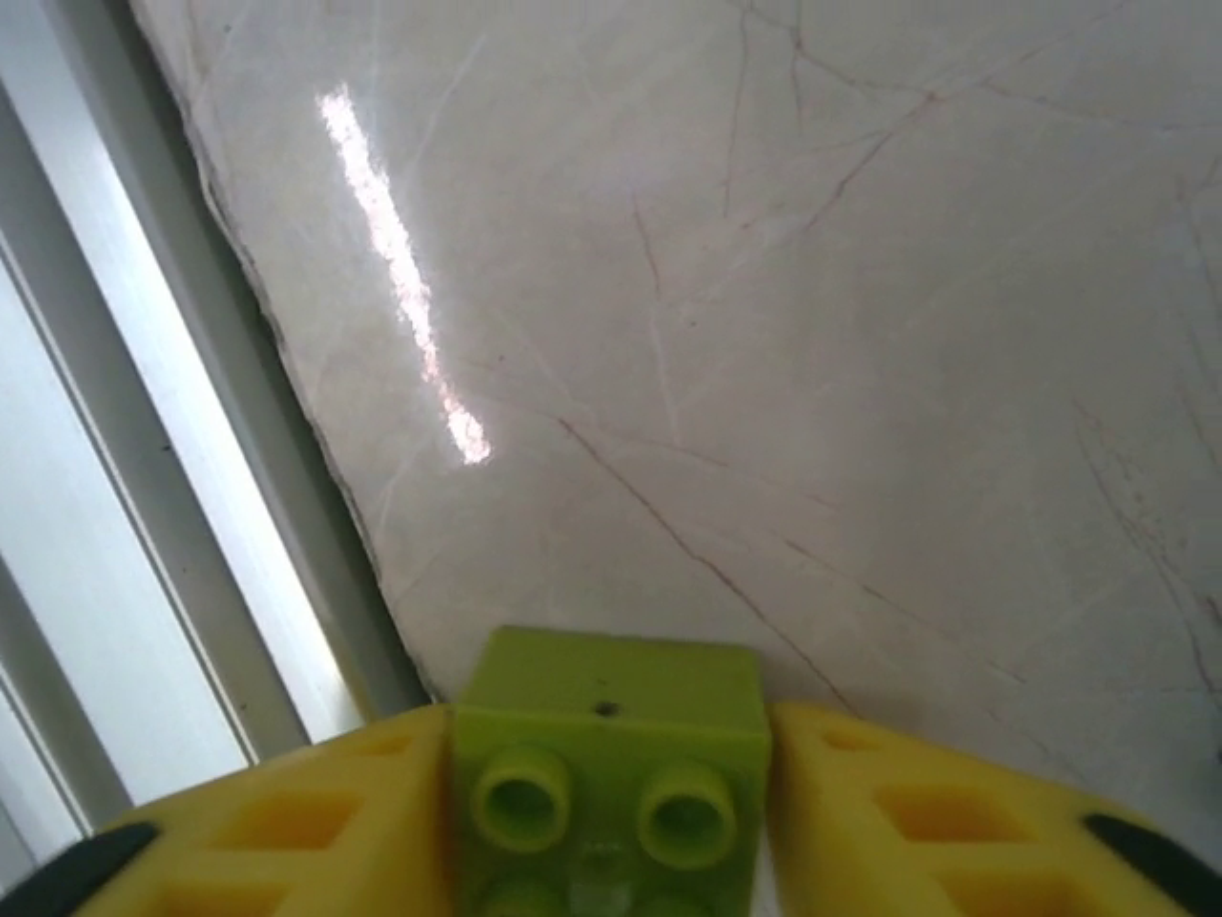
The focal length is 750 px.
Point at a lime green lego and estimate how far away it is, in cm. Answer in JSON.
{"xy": [608, 763], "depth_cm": 7.5}
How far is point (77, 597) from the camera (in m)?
0.10
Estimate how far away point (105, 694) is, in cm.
10.0
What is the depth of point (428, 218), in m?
0.08
